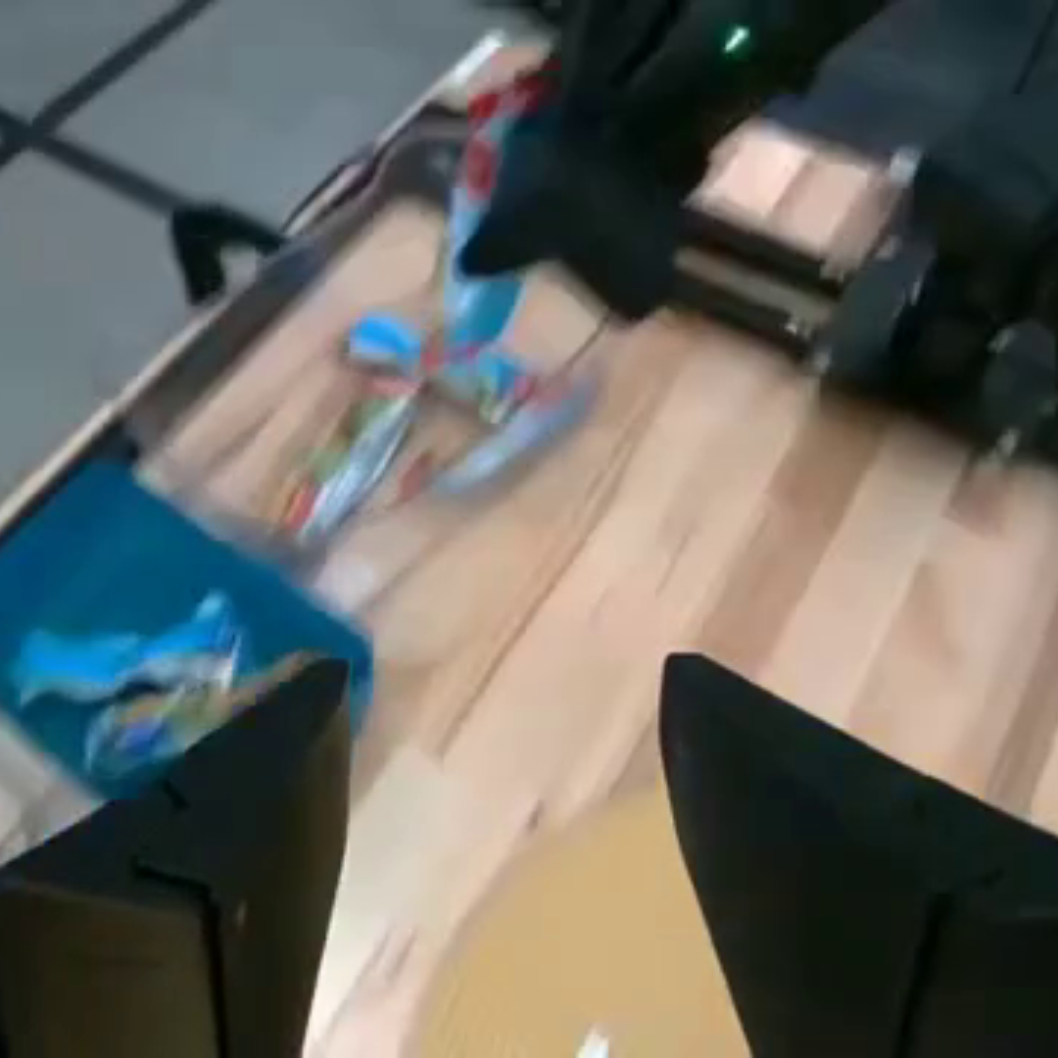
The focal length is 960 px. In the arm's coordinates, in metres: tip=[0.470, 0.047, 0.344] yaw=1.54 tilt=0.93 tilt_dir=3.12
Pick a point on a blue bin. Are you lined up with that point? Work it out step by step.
Blue bin: at (116, 636)
Where the gripper would land, going straight down: (460, 1033)
Gap right in the image ≈ -0.176 m
Gap up in the image ≈ 0.182 m
Image right, in the arm's axes = (cos(yaw), sin(yaw)) = (cos(1.54), sin(1.54)) = (0.031, 1.000)
Image up, in the arm's axes = (-sin(yaw), cos(yaw)) = (-1.000, 0.031)
Move = gap right * image right + gap up * image up = -0.176 * (0.031, 1.000) + 0.182 * (-1.000, 0.031) = (-0.187, -0.170) m
Goal = tip + move = (0.470, 0.047) + (-0.187, -0.170) = (0.283, -0.123) m
Distance to move = sqrt((-0.187)^2 + (-0.170)^2) = 0.253 m
Lined up (within 0.02 m)? 0.253 >= 0.02, so no
